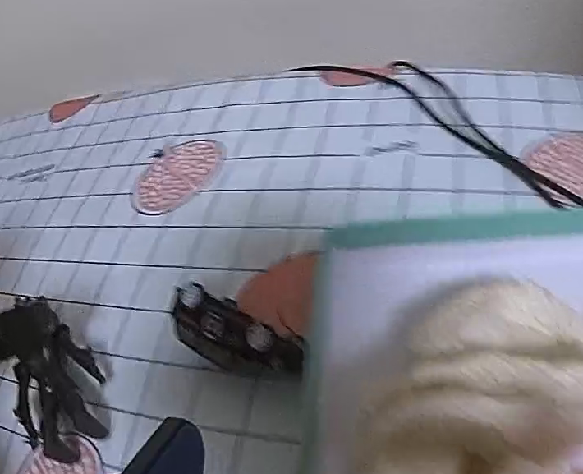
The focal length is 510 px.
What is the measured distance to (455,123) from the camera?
1.005ft

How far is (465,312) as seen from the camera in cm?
18.2

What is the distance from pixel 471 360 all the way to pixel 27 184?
39.6cm

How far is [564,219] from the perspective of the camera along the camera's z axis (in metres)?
0.204

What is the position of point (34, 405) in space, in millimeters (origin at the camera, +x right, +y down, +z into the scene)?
(-154, 91, 256)

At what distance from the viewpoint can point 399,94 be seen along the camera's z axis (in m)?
0.339

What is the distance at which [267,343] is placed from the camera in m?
0.202

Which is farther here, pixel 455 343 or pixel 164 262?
pixel 164 262

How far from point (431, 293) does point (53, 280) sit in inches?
9.60

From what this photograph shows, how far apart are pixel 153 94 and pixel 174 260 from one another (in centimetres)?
20.1

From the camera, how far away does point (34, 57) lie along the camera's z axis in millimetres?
533

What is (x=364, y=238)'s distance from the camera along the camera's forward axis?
23.3 cm

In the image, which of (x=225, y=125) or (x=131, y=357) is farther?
(x=225, y=125)

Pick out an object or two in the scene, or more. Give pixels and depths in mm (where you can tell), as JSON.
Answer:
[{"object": "thin black cable", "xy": [503, 157]}, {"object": "small black toy car", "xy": [235, 332], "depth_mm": 214}]

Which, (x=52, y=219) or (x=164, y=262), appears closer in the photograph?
(x=164, y=262)

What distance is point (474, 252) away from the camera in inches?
8.90

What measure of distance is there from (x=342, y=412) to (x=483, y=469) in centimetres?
7.0

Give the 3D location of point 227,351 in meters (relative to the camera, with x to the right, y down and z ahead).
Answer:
(-0.029, 0.049, 0.215)
